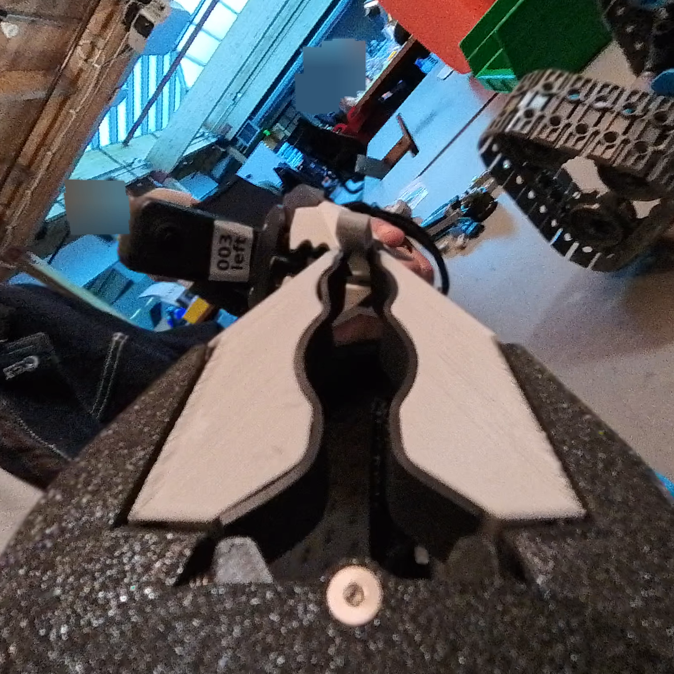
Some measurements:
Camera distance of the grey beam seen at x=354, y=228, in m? roughly 0.128 m
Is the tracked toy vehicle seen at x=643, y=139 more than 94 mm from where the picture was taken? yep
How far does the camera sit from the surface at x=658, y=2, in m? roughly 0.215 m
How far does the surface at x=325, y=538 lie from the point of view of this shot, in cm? roughly 29.4 cm
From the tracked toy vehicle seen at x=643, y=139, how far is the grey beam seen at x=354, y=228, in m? roughly 0.137 m
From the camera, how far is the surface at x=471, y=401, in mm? roughly 82 mm
